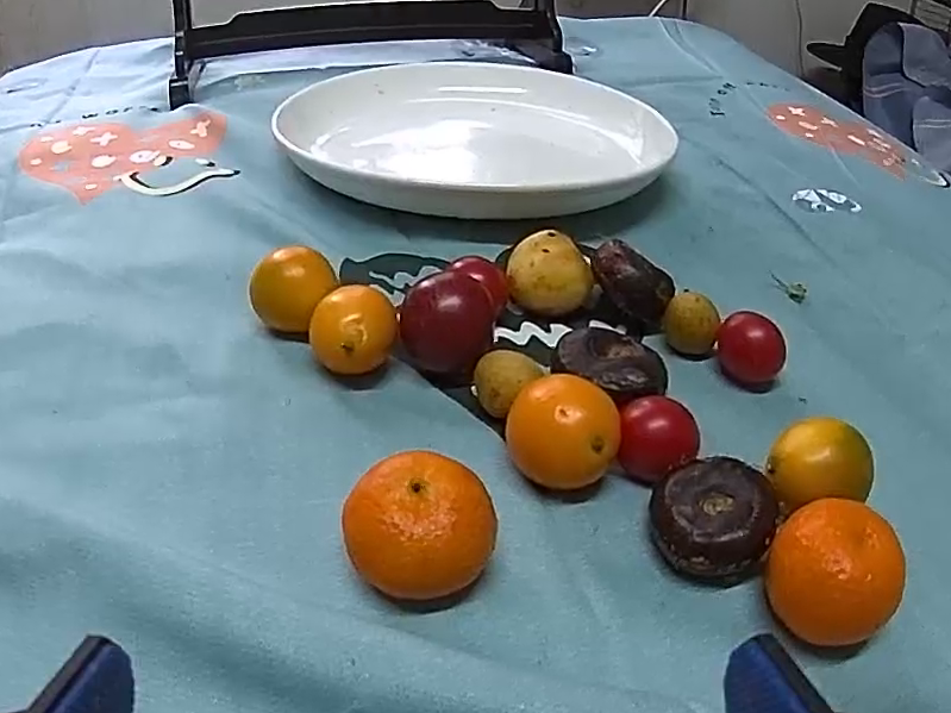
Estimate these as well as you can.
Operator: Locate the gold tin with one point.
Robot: Not found
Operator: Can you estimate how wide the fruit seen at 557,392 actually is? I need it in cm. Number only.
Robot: 3.8
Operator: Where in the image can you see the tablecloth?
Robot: 139,414
